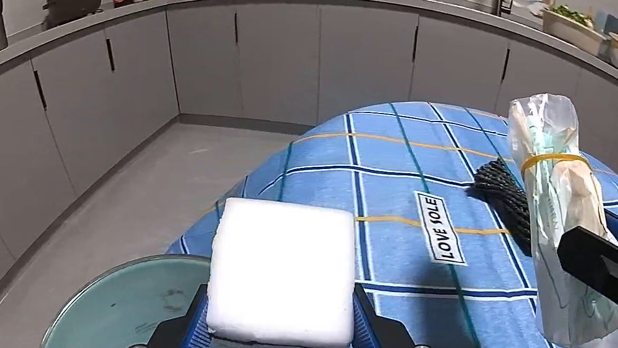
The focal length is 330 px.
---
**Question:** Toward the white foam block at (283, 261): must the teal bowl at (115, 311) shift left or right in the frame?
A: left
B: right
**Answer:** B

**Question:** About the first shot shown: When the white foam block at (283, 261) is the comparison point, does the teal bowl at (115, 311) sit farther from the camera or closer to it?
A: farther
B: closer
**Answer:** A

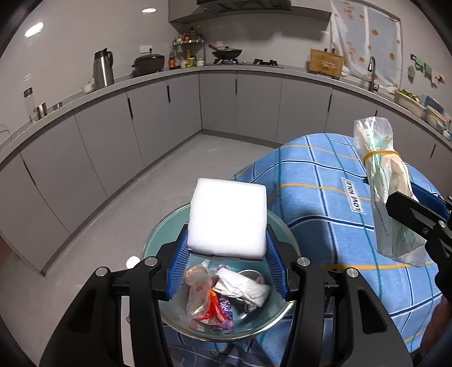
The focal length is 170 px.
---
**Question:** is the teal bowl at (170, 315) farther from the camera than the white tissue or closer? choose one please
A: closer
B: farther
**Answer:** A

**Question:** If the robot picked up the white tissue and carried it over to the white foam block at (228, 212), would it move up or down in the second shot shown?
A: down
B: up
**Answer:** B

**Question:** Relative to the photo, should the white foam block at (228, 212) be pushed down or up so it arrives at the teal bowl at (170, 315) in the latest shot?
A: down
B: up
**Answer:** A

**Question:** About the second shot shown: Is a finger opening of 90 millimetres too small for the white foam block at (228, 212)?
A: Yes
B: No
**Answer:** B

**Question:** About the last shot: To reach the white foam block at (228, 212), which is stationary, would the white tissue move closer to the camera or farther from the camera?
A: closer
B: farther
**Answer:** A

